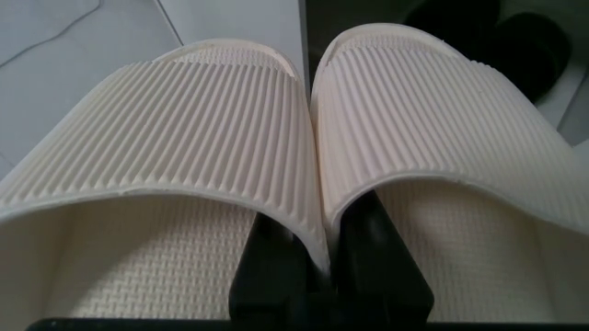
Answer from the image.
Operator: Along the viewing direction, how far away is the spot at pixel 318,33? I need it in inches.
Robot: The camera is 18.1 in from the spot at pixel 318,33.
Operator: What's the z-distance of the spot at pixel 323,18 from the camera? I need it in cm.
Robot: Looks like 47.6 cm.
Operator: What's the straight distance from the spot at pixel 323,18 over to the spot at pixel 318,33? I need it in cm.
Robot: 3.4 cm
